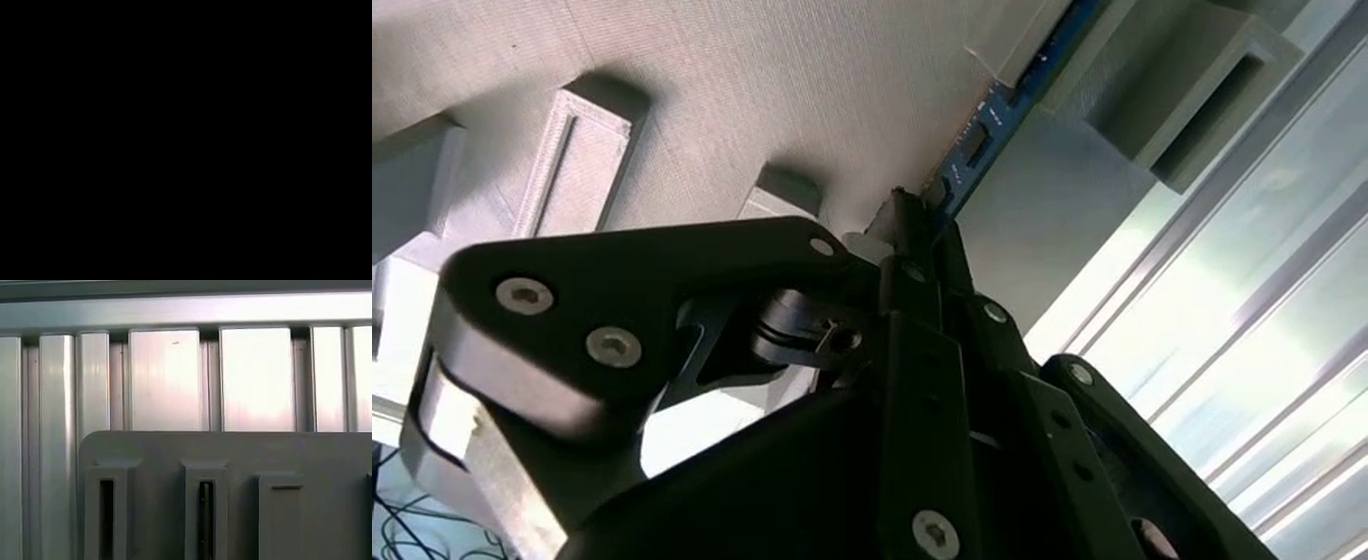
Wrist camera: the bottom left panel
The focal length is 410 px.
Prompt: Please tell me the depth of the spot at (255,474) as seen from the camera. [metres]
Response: Approx. 0.166 m

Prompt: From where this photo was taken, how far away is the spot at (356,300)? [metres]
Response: Approx. 0.181 m

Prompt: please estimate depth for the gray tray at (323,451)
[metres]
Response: Approx. 0.168 m

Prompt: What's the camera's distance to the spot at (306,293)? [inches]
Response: Approx. 7.1 in

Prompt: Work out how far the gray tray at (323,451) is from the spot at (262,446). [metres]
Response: Approx. 0.025 m

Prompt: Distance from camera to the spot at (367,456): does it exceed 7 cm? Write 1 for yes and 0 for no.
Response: 1

